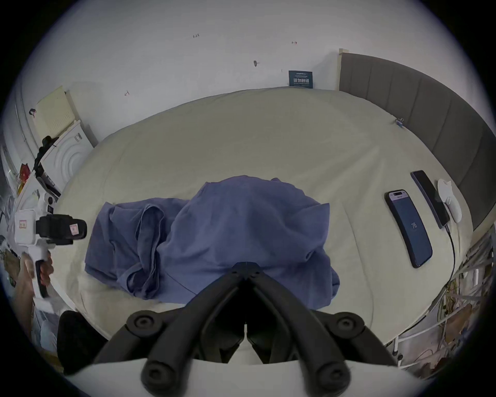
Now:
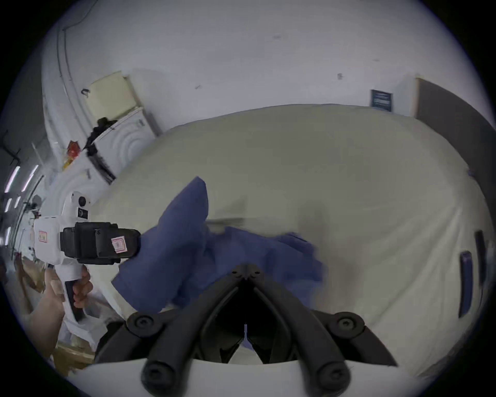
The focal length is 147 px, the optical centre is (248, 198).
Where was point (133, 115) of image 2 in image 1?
[72, 130]
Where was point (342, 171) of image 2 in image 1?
[217, 140]
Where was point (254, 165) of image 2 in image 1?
[150, 153]
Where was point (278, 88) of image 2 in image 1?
[196, 83]
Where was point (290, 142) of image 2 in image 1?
[186, 128]
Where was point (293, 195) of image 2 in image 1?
[168, 167]
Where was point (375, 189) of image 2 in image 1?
[246, 147]
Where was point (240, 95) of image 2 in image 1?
[163, 95]
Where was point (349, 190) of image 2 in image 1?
[216, 153]
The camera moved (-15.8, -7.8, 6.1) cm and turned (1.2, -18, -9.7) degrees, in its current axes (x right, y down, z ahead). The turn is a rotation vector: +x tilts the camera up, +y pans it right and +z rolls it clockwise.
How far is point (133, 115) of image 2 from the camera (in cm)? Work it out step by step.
In image 1: (72, 130)
Lens distortion: too large to triangulate
Depth by eye ≈ 88.9 cm
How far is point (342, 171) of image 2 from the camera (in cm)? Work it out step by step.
In image 1: (217, 140)
Lens distortion: too large to triangulate
Depth by eye ≈ 28.9 cm
